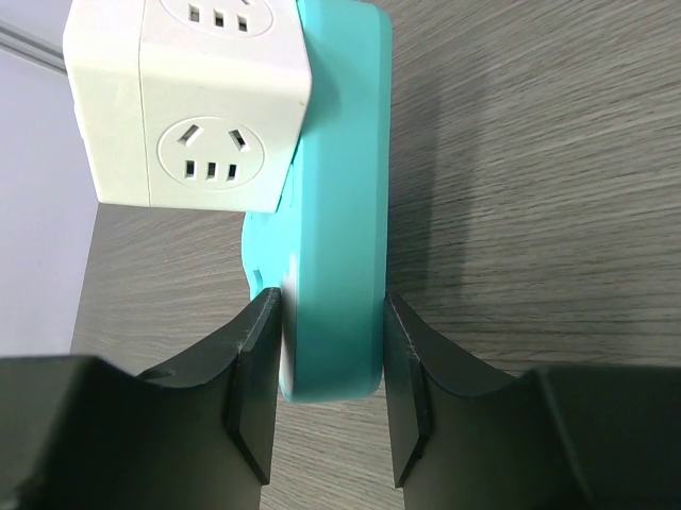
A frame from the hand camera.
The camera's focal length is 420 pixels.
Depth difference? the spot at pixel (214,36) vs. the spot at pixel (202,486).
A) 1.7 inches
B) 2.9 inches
A

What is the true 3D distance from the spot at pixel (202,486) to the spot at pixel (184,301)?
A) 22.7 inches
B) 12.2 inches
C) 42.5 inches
B

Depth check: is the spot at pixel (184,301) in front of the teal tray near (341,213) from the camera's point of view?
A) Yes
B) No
B

